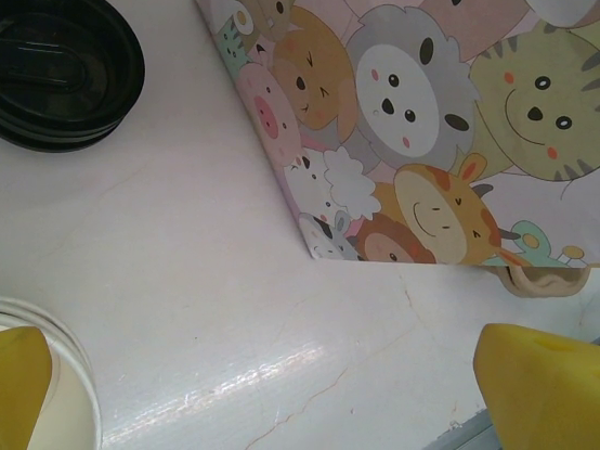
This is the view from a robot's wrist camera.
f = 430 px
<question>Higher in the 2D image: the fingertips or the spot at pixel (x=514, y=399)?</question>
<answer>the fingertips</answer>
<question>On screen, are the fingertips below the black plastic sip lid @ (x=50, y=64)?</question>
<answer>yes</answer>
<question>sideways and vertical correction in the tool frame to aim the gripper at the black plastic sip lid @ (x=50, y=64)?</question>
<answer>11 centimetres left, 3 centimetres up</answer>
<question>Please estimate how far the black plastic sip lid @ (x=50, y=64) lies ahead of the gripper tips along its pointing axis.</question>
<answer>approximately 16 centimetres</answer>
